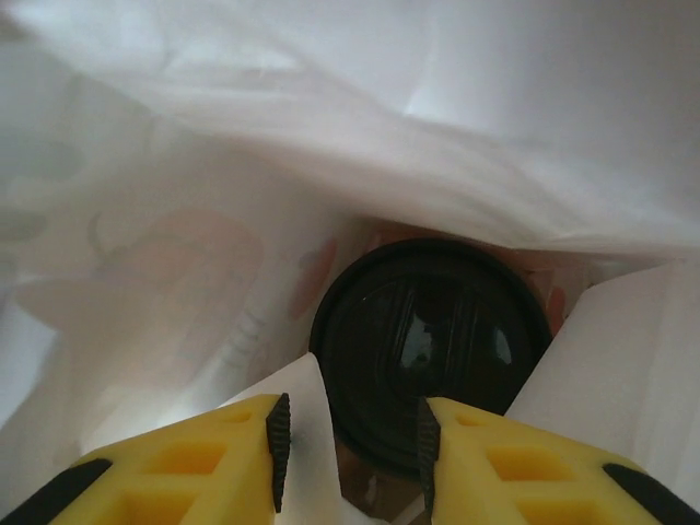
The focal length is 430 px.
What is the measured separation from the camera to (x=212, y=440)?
2.82 inches

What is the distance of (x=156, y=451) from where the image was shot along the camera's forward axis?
0.07 meters

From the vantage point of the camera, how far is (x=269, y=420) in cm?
7.8

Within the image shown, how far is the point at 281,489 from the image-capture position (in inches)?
3.41

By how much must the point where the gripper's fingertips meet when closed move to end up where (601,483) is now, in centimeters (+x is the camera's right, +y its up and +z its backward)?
(3.4, 0.3, 3.5)

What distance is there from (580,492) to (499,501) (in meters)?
0.01

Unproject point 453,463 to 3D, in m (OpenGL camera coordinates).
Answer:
(0.016, -0.031, -0.066)

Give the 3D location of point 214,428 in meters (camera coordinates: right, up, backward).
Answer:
(-0.023, -0.029, -0.075)

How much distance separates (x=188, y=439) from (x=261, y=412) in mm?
14

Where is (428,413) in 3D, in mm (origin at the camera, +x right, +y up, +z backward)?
(16, -30, -84)

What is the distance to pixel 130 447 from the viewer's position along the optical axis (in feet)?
0.22

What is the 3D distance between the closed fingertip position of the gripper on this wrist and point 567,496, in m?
0.05

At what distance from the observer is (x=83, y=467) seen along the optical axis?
0.204ft

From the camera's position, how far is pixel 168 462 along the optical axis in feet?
0.23

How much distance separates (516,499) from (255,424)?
0.04 meters

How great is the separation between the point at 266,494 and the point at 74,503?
0.099 ft

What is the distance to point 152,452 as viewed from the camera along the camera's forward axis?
0.07 meters

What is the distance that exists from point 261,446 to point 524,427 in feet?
0.15

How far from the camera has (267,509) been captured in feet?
0.25
